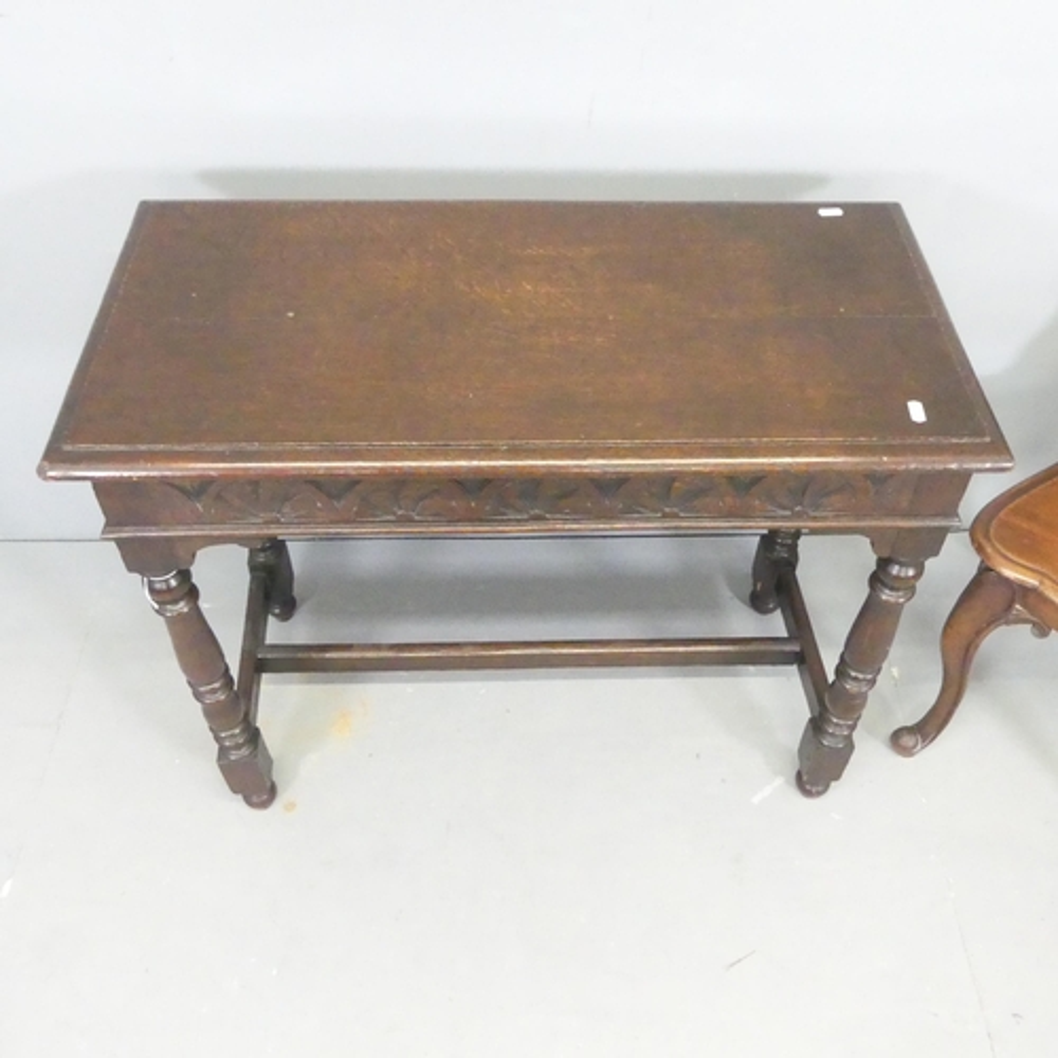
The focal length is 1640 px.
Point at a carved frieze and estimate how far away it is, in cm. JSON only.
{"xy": [500, 498], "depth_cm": 160.5}
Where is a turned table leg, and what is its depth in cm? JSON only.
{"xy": [855, 676], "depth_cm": 184.7}
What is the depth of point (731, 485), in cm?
160.0
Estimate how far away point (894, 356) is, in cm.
163.9
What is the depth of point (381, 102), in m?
1.847
